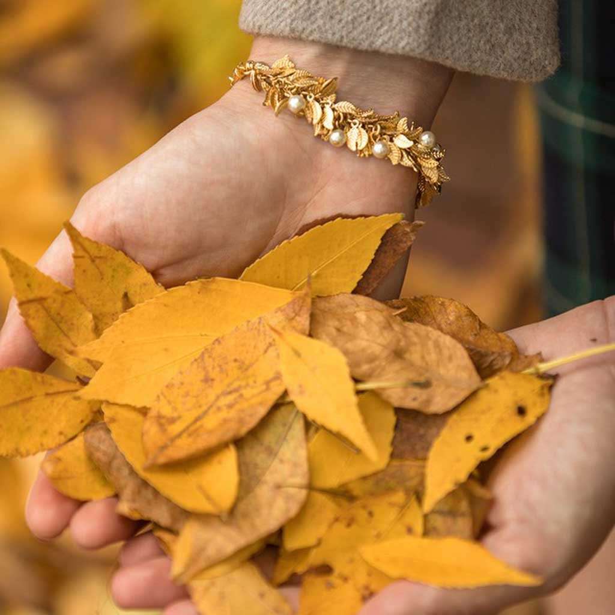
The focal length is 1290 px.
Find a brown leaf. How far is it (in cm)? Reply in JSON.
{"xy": [256, 495], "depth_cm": 29.6}
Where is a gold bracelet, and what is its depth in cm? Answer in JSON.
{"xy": [349, 122], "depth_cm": 36.7}
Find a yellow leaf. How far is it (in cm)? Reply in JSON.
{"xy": [172, 335], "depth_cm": 32.4}
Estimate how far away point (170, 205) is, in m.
0.346
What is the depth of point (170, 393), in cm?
30.7
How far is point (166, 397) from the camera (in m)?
0.306
